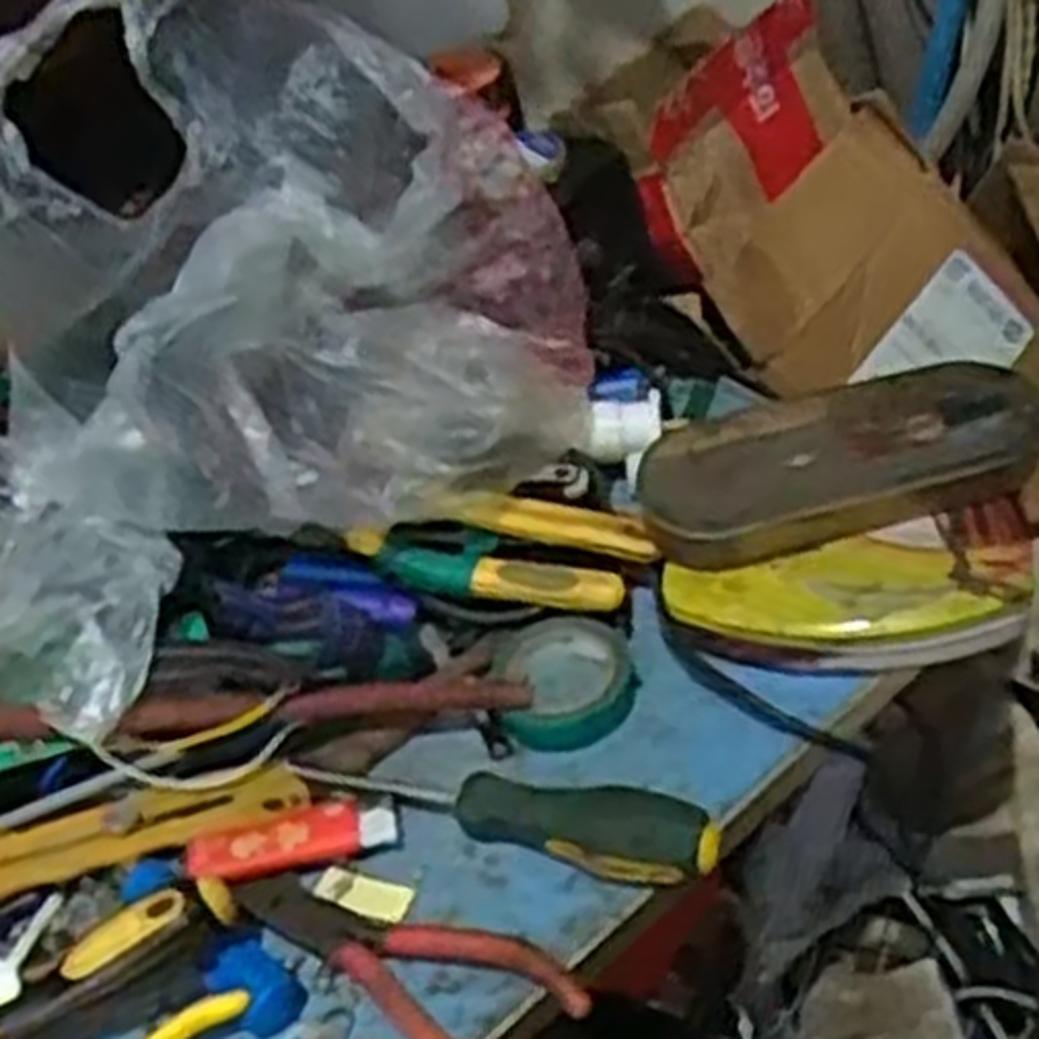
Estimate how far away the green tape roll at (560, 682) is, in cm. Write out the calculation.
Edge pixels: (492, 669), (635, 669)
Physical span across the line of sight ≈ 6.2 cm
Span in pixels = 635 - 492 = 143 px
Focal length ≈ 1550 px
Distance from the camera = focal length × physical span / span in pixels = 1550 × 6.2 / 143 = 67.2 cm
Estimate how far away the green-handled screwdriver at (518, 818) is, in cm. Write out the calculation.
Edge pixels: (306, 781), (718, 823)
Physical span across the line of sight ≈ 16.5 cm
Span in pixels = √((718 - 306)² + (823 - 781)²) = 414 px
Distance from the camera = focal length × physical span / span in pixels = 1550 × 16.5 / 414 = 61.8 cm
